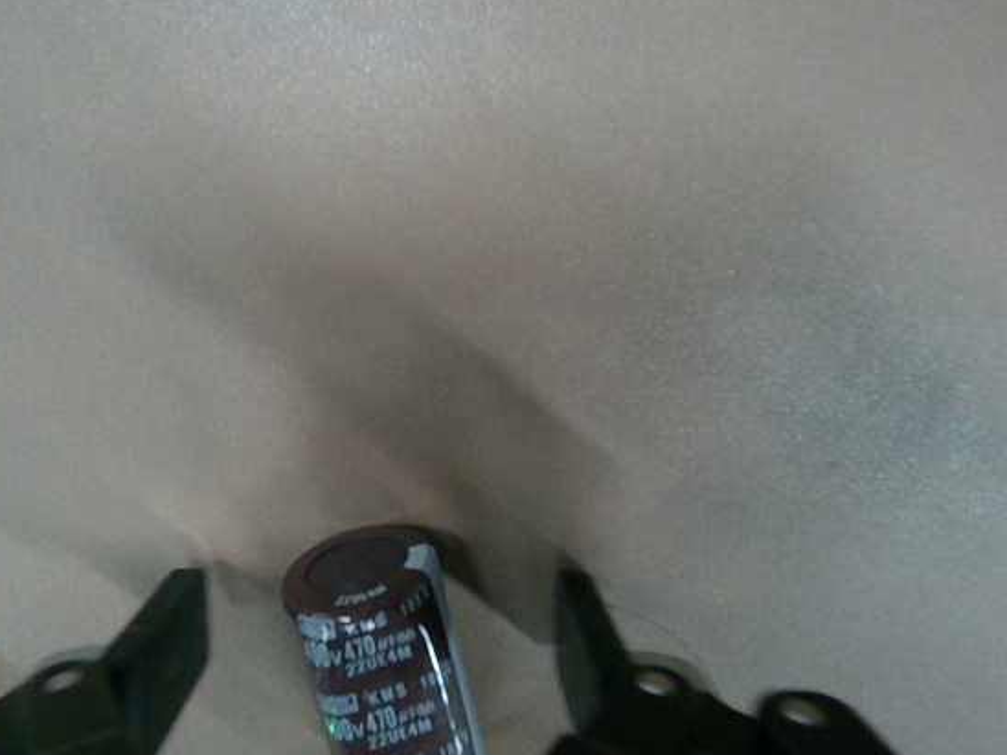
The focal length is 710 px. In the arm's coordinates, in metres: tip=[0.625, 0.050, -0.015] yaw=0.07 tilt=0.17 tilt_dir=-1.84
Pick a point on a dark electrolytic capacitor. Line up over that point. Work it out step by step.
Dark electrolytic capacitor: at (364, 596)
Going straight down, the gripper lands at: (380, 620)
Gap right in the image ≈ 0.002 m
Gap up in the image ≈ 0.028 m
Image right, in the arm's axes = (cos(yaw), sin(yaw)) = (cos(0.07), sin(0.07)) = (0.998, 0.070)
Image up, in the arm's axes = (-sin(yaw), cos(yaw)) = (-0.070, 0.998)
Move = gap right × image right + gap up × image up = 0.002 × (0.998, 0.070) + 0.028 × (-0.070, 0.998) = (0.000, 0.028) m
Goal = tip + move = (0.625, 0.050) + (0.000, 0.028) = (0.625, 0.078) m
Length of the move = √(0.000² + 0.028²) = 0.028 m
Already lined up (within 0.02 m)? 0.028 ≥ 0.02, so no
